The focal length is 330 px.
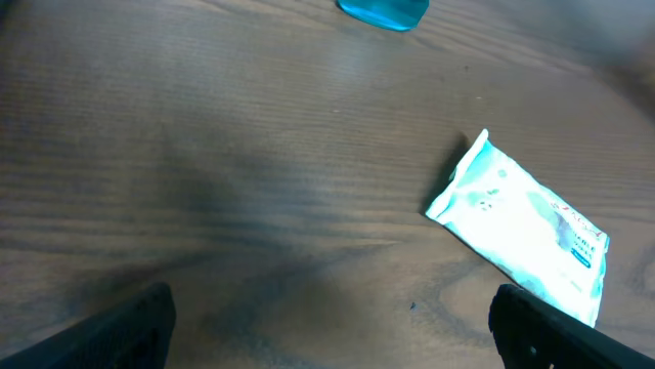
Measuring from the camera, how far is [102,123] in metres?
0.178

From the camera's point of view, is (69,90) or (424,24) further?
(424,24)

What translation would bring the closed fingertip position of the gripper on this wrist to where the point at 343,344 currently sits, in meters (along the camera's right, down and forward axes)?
(0.008, 0.049, 0.076)

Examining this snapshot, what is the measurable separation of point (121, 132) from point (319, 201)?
11.6 cm

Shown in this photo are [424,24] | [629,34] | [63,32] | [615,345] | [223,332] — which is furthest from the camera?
[629,34]

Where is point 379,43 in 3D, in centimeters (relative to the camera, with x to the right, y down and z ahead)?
(4.3, -12.2, 28.4)

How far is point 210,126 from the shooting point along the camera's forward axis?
0.198 m

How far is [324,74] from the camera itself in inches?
9.76

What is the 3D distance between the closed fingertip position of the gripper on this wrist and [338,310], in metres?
0.089

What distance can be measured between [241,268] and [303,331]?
0.148 ft

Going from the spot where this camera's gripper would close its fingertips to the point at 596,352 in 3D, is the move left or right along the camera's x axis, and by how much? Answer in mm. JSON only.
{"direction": "right", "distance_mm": 49}

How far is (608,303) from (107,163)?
13.59 inches

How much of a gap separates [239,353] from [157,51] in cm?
18.4

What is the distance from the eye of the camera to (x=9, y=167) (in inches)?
6.09

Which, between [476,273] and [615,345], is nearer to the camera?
[615,345]

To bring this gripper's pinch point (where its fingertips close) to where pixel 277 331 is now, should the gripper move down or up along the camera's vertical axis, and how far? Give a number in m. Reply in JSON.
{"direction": "down", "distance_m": 0.038}

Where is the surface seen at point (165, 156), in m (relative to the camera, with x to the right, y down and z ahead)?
(-0.090, -0.016, 0.182)

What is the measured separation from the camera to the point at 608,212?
29.1 cm

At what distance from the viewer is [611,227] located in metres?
0.283

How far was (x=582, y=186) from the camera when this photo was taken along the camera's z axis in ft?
0.967

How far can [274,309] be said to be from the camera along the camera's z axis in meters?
0.167

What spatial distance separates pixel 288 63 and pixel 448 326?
20.4 cm

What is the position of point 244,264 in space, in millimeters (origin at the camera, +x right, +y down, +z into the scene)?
(-44, 41, 172)

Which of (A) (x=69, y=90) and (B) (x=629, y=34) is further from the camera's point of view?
(B) (x=629, y=34)

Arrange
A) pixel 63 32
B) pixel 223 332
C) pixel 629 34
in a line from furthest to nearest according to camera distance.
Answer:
pixel 629 34 → pixel 63 32 → pixel 223 332

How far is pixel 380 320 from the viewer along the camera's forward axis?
0.183 metres

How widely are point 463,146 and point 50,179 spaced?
0.265 m
